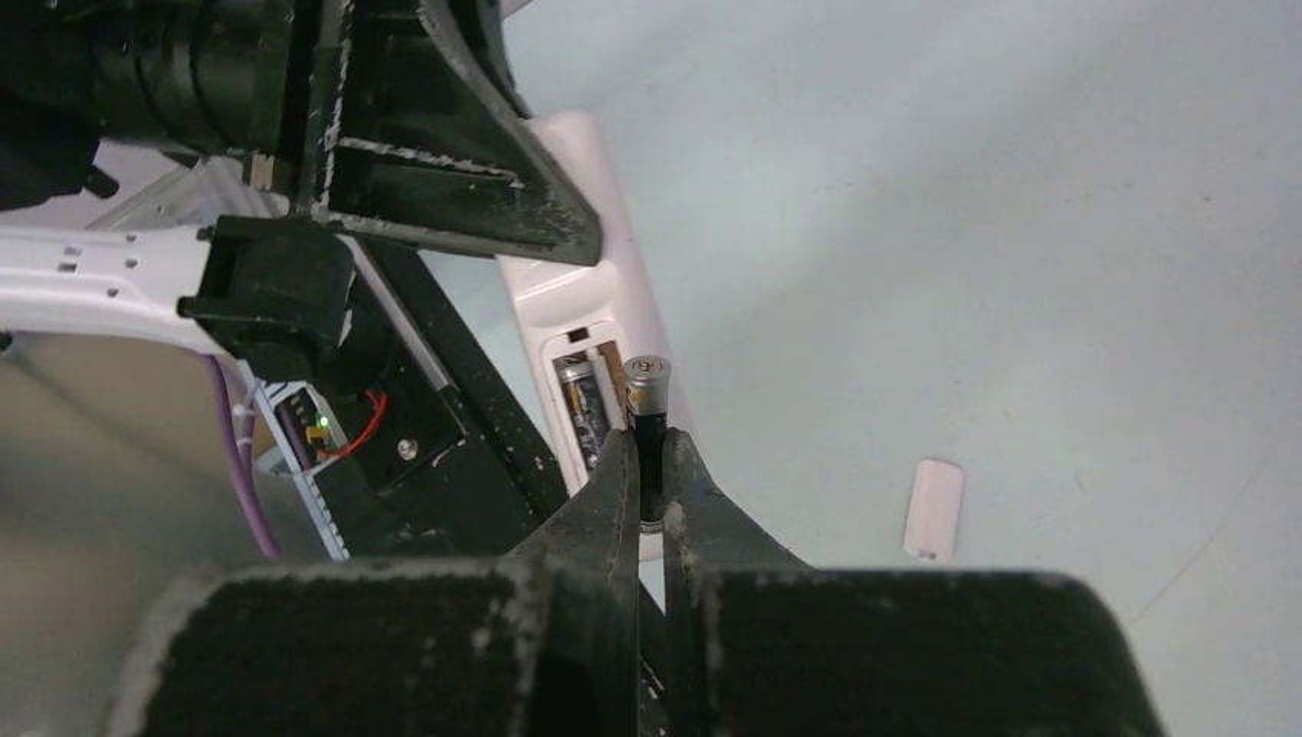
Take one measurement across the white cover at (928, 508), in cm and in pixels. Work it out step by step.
Real size ~ 2.9 cm
Edges: (909, 506), (959, 513)
Size in the image = sqrt((959 - 909)**2 + (513 - 506)**2) = 50 px
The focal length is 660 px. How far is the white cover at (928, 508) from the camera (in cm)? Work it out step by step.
Distance from the camera = focal length * real size / size in the image = 660 * 2.9 / 50 = 38.3 cm
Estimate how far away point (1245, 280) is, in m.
0.41
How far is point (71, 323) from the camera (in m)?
0.37
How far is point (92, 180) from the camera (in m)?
0.26
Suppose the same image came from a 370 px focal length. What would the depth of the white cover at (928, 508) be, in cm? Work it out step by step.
Distance from the camera = focal length * real size / size in the image = 370 * 2.9 / 50 = 21.5 cm
